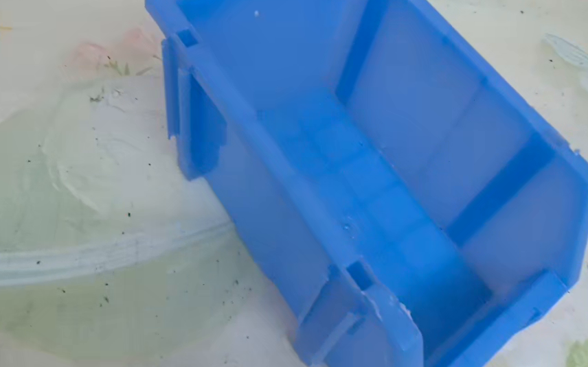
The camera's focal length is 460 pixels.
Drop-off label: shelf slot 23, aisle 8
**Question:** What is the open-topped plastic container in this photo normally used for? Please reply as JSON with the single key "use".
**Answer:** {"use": "storing and organizing small items"}

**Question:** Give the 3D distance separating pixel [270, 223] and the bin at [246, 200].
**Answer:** 2.4 centimeters or so.

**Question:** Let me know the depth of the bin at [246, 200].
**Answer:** Looks like 26.1 centimeters.

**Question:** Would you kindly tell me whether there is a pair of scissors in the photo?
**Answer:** No, there are no scissors in the photo.

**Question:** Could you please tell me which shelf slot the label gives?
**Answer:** Shelf slot 23

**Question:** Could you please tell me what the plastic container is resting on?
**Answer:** A pale, patterned surface

